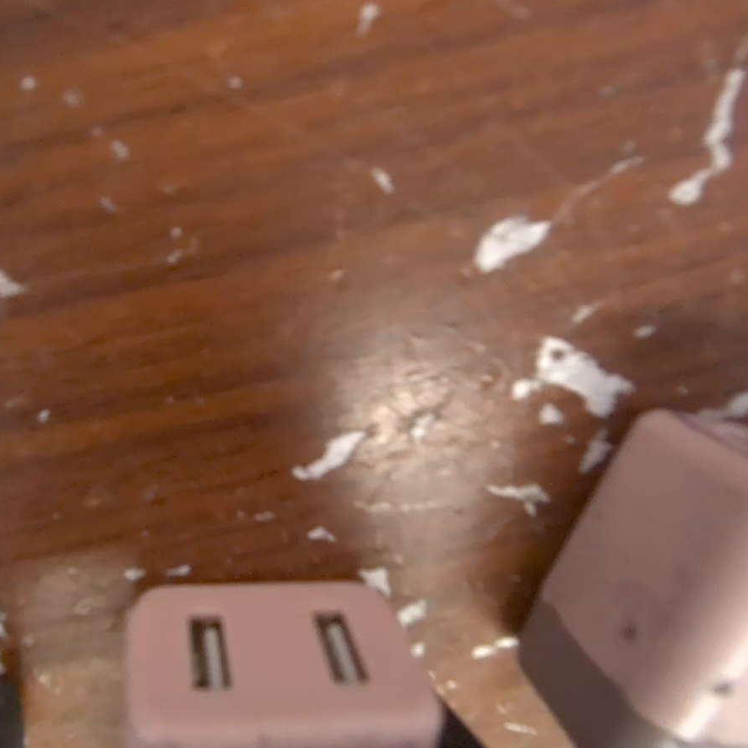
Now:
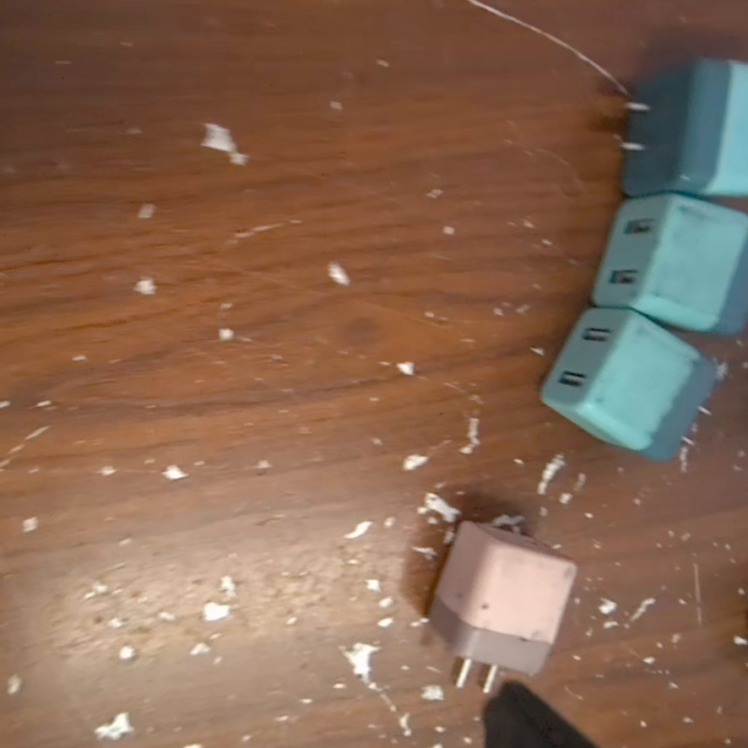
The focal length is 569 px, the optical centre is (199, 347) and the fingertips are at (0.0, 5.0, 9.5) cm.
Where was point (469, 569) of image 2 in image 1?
[672, 566]
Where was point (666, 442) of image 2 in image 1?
out of view
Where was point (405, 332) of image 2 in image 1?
out of view
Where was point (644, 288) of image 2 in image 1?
out of view
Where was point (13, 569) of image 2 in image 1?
out of view
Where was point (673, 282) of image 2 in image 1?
out of view
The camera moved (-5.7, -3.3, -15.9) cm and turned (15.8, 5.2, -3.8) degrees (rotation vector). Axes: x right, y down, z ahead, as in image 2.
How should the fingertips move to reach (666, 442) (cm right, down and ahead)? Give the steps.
Same point in image 1: out of view, so can't triangulate
Depth by eye ≈ 22.1 cm
Right of the camera ≈ 18.2 cm
Down from the camera ≈ 3.4 cm
From the fingertips = (right, down, depth) - fingertips = (18.2, 3.4, 22.1) - (0.0, 5.0, 9.5) = (18.2, -1.6, 12.6) cm
Between the fingers? no
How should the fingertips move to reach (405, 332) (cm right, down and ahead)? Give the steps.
Same point in image 1: out of view, so can't triangulate
Depth by eye ≈ 22.4 cm
Right of the camera = (x - centre x) × depth / focal length = (405 - 199) × 22.4 / 569 = 8.1 cm
Down from the camera = (y - centre y) × depth / focal length = (332 - 347) × 22.4 / 569 = -0.6 cm
From the fingertips = (right, down, depth) - fingertips = (8.1, -0.6, 22.4) - (0.0, 5.0, 9.5) = (8.1, -5.6, 12.9) cm
Between the fingers? no
